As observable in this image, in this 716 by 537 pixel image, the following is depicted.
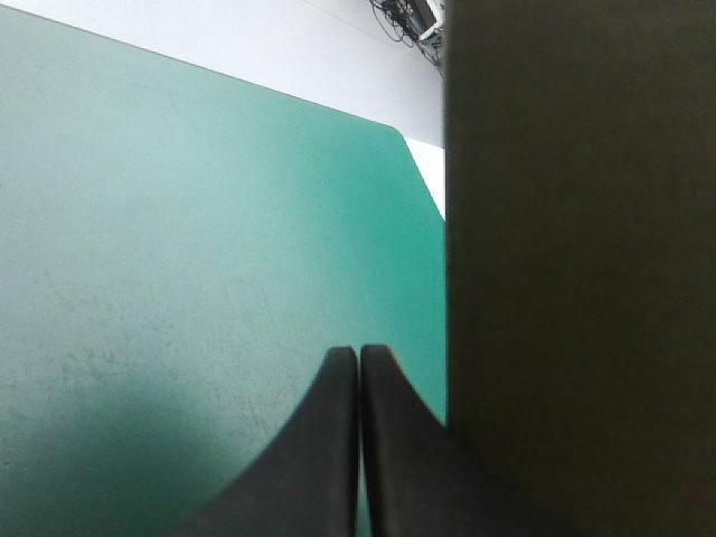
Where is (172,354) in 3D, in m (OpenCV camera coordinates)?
(-0.141, 0.088, 0.433)

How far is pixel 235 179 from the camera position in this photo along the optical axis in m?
0.591

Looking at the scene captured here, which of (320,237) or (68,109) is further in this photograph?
(320,237)

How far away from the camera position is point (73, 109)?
0.475 metres

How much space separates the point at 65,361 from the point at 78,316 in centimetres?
3.5

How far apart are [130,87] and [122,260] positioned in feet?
0.638

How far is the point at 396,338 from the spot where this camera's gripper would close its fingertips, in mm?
560

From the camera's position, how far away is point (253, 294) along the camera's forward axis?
52.8cm

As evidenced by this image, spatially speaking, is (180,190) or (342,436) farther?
(180,190)

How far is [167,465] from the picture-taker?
1.274 feet

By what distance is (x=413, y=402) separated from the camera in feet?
0.299

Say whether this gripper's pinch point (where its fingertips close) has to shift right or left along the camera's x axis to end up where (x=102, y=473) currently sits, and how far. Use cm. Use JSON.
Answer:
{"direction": "left", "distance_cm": 16.1}

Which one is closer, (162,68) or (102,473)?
(102,473)

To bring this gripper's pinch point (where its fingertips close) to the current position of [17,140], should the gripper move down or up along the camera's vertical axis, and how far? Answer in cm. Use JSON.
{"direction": "up", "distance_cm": 10.8}

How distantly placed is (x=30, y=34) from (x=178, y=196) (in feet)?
0.595

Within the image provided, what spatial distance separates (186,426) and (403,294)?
1.237 ft

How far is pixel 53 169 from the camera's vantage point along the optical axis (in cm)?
43.3

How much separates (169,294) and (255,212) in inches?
6.28

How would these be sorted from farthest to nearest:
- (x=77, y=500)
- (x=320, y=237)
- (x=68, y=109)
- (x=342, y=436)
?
(x=320, y=237) > (x=68, y=109) > (x=77, y=500) > (x=342, y=436)

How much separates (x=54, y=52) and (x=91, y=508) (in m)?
0.376

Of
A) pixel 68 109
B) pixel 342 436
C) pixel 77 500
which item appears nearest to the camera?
pixel 342 436

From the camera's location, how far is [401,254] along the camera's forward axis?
30.86 inches

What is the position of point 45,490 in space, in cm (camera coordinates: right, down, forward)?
(-18.1, 14.7, 32.8)

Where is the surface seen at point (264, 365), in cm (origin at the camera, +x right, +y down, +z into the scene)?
(-8.0, 11.1, 49.6)

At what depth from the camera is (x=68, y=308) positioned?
39.0 centimetres

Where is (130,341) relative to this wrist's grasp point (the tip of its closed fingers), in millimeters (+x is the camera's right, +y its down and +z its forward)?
(-167, 43, 292)

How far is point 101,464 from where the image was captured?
1.172 ft
